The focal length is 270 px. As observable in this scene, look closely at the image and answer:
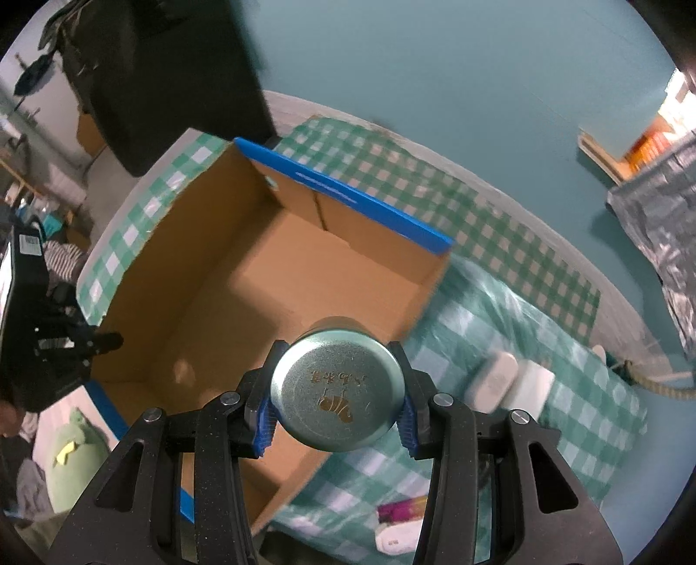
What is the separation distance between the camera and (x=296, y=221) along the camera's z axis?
317mm

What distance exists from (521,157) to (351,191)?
0.568 meters

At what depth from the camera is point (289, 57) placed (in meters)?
0.620

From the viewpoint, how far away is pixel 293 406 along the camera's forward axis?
0.261ft

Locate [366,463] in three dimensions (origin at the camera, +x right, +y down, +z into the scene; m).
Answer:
(0.031, 0.192, 0.233)

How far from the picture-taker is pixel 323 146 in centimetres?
78.1

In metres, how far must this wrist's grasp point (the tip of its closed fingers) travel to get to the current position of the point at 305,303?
0.163

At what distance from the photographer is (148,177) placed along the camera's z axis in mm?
375

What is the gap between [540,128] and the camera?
0.381 metres

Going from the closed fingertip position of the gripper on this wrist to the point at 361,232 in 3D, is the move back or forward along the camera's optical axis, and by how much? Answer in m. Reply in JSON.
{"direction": "forward", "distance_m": 0.121}

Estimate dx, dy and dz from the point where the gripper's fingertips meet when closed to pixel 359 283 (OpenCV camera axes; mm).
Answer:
(23, -34, 160)

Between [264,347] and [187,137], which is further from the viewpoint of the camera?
[187,137]

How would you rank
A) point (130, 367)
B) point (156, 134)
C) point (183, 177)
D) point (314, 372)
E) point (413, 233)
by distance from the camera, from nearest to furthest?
point (314, 372)
point (413, 233)
point (130, 367)
point (183, 177)
point (156, 134)

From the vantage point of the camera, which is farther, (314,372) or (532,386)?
(532,386)

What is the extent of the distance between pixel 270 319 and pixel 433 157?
66.8 cm

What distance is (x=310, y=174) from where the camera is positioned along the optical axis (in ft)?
0.676

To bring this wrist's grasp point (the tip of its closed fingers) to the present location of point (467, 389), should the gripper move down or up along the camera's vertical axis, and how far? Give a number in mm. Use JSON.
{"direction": "down", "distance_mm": 76}

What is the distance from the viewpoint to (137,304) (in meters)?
0.219

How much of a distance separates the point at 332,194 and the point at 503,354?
0.755 feet

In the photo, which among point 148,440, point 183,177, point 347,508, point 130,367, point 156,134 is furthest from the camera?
point 156,134

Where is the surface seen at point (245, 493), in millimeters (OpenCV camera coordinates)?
(-98, 228, 207)

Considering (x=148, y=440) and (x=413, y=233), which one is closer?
(x=148, y=440)

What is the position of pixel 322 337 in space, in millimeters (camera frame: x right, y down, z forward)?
(-5, 18, 83)

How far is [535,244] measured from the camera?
612 millimetres

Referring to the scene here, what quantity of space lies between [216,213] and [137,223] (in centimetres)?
22.0

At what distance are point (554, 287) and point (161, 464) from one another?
86.0 cm

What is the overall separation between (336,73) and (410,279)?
2.277ft
